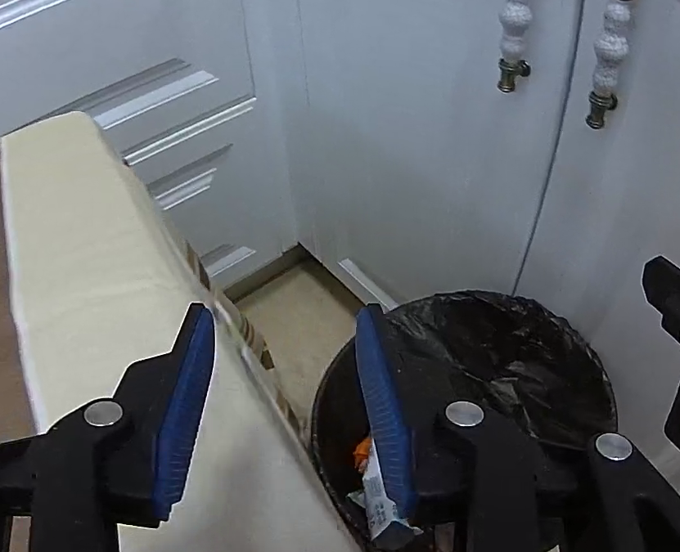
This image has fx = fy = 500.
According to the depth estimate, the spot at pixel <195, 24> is 0.515 m from the camera.
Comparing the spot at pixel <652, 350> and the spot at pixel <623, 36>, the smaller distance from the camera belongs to the spot at pixel <623, 36>.
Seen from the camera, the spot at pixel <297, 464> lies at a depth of 0.177 m.
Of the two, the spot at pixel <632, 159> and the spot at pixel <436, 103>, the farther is the spot at pixel <436, 103>.
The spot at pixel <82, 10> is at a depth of 0.415 m.
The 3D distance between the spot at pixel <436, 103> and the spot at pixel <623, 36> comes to 0.212 m.
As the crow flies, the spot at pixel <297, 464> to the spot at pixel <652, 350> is 0.362 m.
